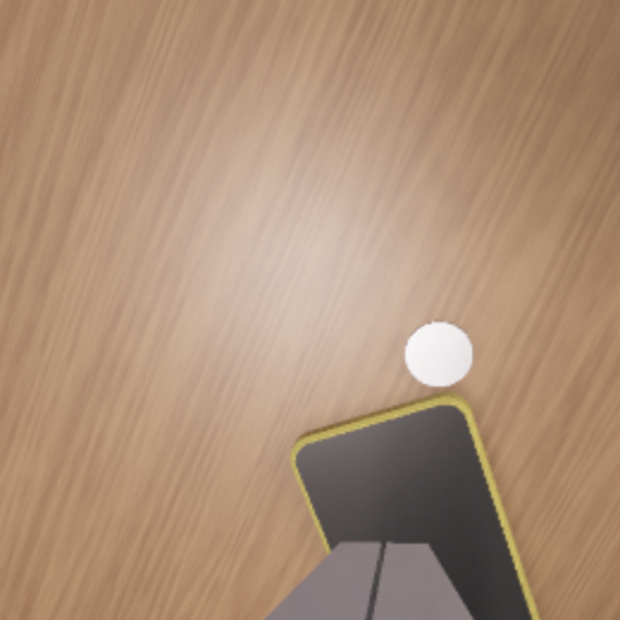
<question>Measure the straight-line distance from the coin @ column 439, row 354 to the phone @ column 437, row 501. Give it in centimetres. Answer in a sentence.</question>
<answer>The Euclidean distance from the coin @ column 439, row 354 to the phone @ column 437, row 501 measures 6 centimeters.</answer>
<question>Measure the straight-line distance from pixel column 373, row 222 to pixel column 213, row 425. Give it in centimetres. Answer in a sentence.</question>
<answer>The Euclidean distance from pixel column 373, row 222 to pixel column 213, row 425 measures 10 centimeters.</answer>
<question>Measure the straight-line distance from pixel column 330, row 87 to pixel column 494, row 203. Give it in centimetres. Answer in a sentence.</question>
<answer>The Euclidean distance from pixel column 330, row 87 to pixel column 494, row 203 measures 7 centimeters.</answer>
